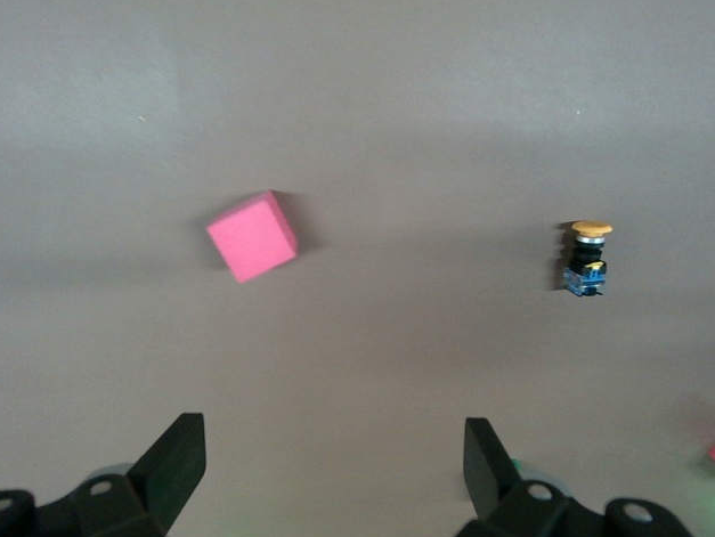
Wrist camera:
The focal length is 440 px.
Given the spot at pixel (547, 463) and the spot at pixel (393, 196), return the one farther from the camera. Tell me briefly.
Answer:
Probably the spot at pixel (547, 463).
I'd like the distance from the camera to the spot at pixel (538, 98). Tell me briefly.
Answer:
Somewhere near 446 mm.
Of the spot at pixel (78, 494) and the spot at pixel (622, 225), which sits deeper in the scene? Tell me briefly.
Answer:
The spot at pixel (622, 225) is the farther one.
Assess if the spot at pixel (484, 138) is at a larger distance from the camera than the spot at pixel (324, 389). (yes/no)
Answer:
No
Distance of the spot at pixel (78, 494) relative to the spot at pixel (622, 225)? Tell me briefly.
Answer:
Somewhere around 551 mm.
